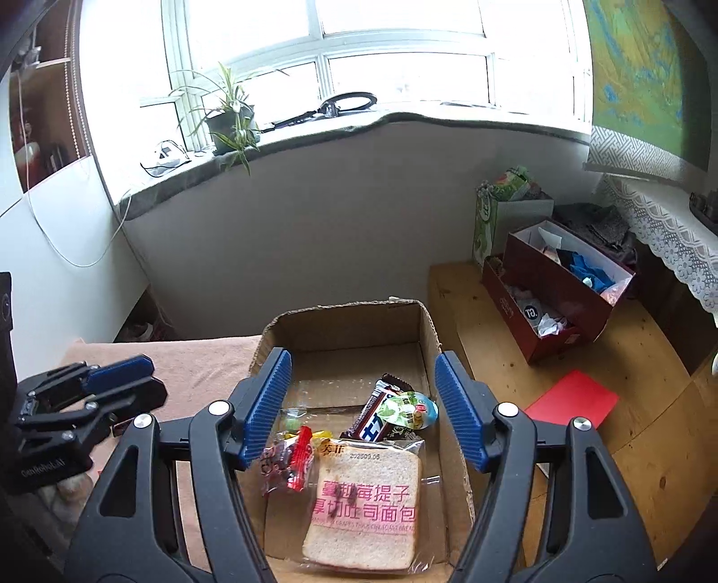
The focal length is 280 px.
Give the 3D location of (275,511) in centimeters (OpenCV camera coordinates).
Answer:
(-7.6, 20.3, 17.5)

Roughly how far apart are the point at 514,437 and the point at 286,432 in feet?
0.771

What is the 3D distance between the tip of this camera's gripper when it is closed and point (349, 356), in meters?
0.186

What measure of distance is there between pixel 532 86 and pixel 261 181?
1.575 meters

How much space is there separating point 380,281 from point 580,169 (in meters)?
0.780

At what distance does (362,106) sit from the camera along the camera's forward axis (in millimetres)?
1037

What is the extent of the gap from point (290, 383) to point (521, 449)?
27.1cm

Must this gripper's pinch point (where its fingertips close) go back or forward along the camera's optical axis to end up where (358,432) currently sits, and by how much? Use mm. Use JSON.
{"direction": "forward", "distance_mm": 85}

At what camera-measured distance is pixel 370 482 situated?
160mm

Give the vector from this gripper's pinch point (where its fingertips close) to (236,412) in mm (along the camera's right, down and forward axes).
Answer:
(-40, 4, -55)

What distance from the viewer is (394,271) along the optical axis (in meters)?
0.840

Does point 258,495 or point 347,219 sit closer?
point 258,495

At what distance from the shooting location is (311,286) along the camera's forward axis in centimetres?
84.7

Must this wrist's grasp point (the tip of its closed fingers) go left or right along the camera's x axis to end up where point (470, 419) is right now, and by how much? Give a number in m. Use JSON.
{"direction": "right", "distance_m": 0.034}

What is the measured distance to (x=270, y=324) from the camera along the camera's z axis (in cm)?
28.5

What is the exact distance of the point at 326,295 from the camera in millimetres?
872

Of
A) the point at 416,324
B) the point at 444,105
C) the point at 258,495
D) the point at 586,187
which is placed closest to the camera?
the point at 258,495

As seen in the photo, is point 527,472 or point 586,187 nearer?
point 527,472

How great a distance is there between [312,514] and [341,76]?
151.8cm

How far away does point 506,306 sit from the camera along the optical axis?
1.956 feet

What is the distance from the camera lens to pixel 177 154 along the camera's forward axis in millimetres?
902

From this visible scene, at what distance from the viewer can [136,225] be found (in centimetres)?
65.3

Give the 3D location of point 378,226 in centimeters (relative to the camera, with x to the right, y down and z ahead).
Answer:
(5.0, -15.6, 74.2)

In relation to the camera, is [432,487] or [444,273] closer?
[432,487]

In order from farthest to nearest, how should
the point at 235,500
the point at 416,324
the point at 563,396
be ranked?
the point at 563,396, the point at 416,324, the point at 235,500

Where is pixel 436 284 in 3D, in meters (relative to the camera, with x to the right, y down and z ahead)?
(0.220, 0.003, 0.779)

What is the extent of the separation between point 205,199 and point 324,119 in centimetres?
59.4
